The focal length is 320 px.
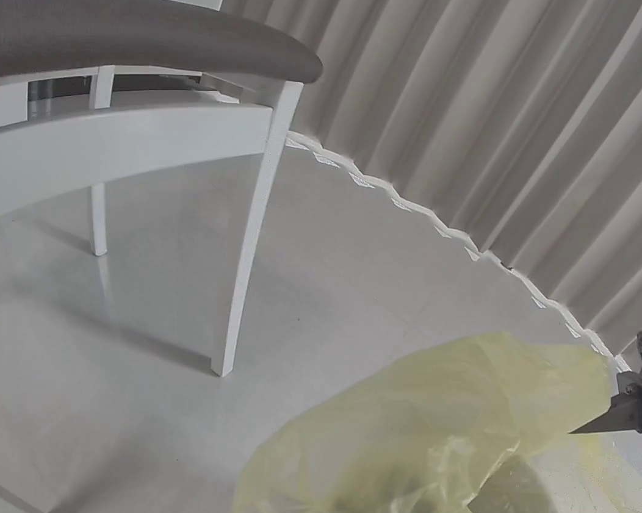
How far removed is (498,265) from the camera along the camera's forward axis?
4.125 ft

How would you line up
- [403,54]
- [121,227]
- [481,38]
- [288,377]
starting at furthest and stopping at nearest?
[403,54], [481,38], [121,227], [288,377]

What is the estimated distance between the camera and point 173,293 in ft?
1.917

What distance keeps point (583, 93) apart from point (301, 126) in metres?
1.244

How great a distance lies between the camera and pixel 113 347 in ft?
1.491

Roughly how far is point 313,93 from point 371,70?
0.306 m

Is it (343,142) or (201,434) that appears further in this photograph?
(343,142)

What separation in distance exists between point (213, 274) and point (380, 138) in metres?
0.997

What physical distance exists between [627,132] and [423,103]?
0.815m

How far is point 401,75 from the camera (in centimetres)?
123.1

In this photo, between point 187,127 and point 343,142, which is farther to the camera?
point 343,142

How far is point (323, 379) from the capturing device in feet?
1.747

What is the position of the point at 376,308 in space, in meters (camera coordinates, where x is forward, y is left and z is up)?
(0.741, -0.133, -0.123)

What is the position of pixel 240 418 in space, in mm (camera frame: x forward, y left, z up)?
(430, 127, -235)

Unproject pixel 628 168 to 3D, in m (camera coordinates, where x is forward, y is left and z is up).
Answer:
(0.841, -1.119, 0.391)

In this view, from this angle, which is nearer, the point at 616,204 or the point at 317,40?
the point at 616,204

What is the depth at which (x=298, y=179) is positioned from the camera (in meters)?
1.204

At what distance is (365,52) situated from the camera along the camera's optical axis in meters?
1.274

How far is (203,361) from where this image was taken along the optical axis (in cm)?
49.0

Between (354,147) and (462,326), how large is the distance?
1.031 m

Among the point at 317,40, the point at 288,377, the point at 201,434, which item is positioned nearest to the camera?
the point at 201,434

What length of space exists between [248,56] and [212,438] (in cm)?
44.2

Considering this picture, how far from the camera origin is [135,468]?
0.326 metres
